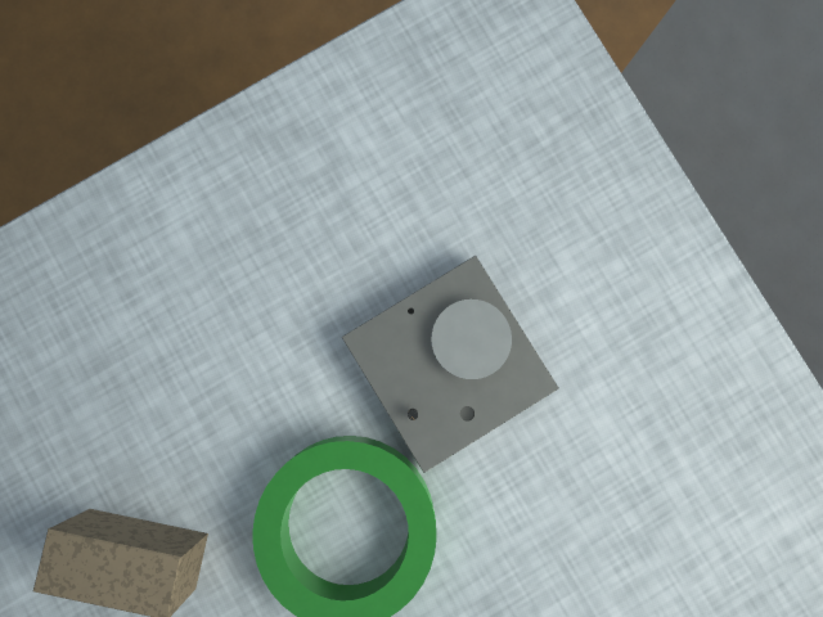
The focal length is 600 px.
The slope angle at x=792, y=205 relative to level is 90°.
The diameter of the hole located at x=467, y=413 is 9 mm.
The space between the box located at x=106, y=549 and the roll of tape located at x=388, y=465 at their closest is 34 mm.
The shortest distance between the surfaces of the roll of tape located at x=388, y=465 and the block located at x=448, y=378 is 4 mm.
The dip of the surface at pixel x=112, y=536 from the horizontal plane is 89°.
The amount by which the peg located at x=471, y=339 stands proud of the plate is 7 mm.
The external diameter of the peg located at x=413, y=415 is 6 mm.
